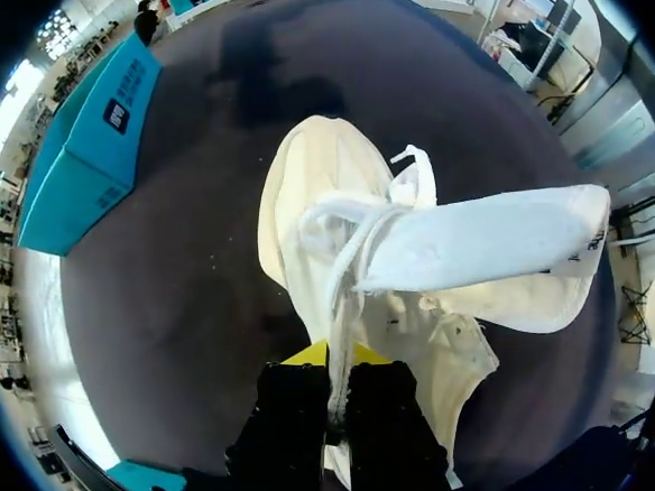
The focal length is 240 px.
Question: What distance separates the spot at pixel (257, 148) from the camera? A rough figure will do. Tell me briefly.
Answer: 9 inches, roughly.

Question: please estimate depth for the spot at pixel (455, 74)
A rough figure will do. Tell me briefly.
Answer: Maybe 10 inches.

Question: Who's closer to the camera, the spot at pixel (219, 155) or the spot at pixel (211, 349)? Tell me briefly.
Answer: The spot at pixel (211, 349), by the look of it.

Question: I want to know how far the spot at pixel (210, 219) is from the camera. A rough figure will do. Tell me briefly.
Answer: Maybe 9 inches.

